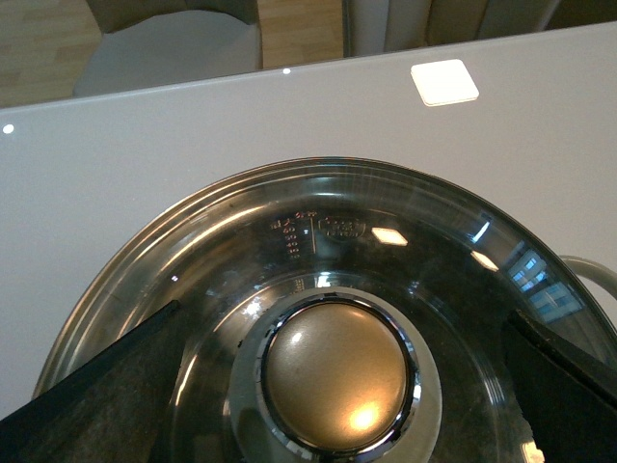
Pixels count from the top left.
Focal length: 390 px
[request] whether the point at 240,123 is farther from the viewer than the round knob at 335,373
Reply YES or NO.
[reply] YES
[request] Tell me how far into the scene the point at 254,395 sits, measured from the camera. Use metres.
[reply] The camera is 0.10 m from the point at 254,395.
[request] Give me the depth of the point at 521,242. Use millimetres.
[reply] The depth is 192 mm.
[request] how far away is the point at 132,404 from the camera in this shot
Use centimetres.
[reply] 8 cm from the camera.
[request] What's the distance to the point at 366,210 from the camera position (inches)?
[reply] It's 9 in away.
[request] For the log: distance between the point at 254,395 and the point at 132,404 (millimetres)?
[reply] Around 36 mm, point to point.
